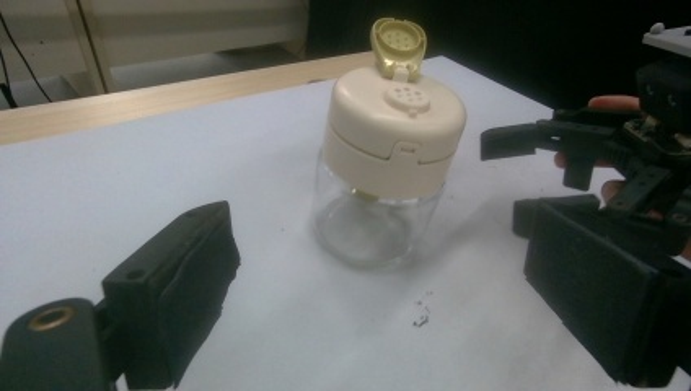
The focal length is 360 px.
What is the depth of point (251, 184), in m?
0.292
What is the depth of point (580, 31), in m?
0.605
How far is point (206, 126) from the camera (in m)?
0.344
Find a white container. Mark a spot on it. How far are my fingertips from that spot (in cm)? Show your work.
Where the fingertips would meet: at (375, 219), depth ≈ 11.4 cm
White container: at (396, 114), depth ≈ 17.8 cm
Forward = object depth - fingertip depth = 17.8 - 11.4 = 6.4 cm
Right of the fingertips ≈ 1.6 cm
Down from the fingertips ≈ -4.8 cm
Distance = √(forward² + right² + down²) = √(6.4² + 1.6² + (-4.8)²) = 8.2 cm
